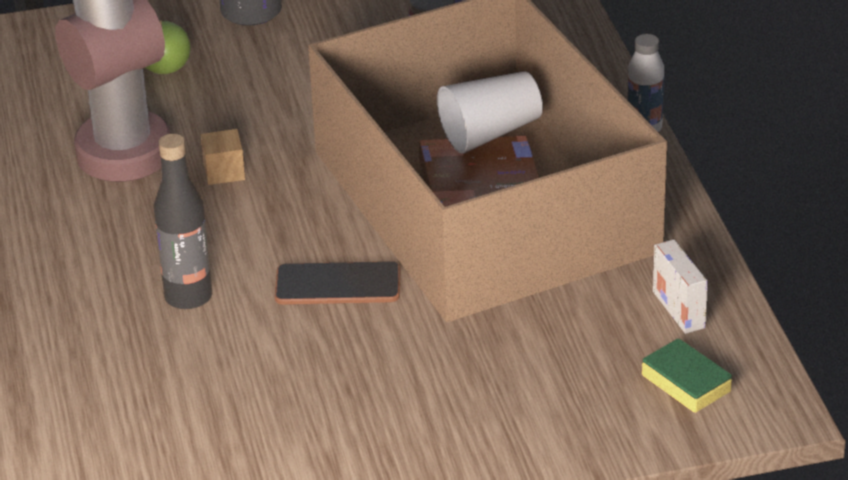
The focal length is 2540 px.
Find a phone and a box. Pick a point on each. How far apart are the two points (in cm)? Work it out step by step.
Phone: at (337, 282), depth ≈ 313.5 cm
Box: at (679, 286), depth ≈ 302.8 cm
Gap in the image plane ≈ 41.1 cm
Depth gap = 313.5 - 302.8 = 10.7 cm
Distance = √(gap in the image plane² + depth gap²) = √(41.1² + 10.7²) = 42.5 cm
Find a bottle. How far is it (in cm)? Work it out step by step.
Pixel: (181, 230)
Edges: (156, 224), (204, 218)
Apparent size = √((204 - 156)² + (224 - 218)²) = 48 px
Actual size ≈ 5.7 cm
Depth = focal length · actual size / apparent size = 2540 · 5.7 / 48 = 301.6 cm
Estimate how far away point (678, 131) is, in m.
4.997
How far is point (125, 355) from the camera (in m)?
3.049
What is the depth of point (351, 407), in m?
2.962
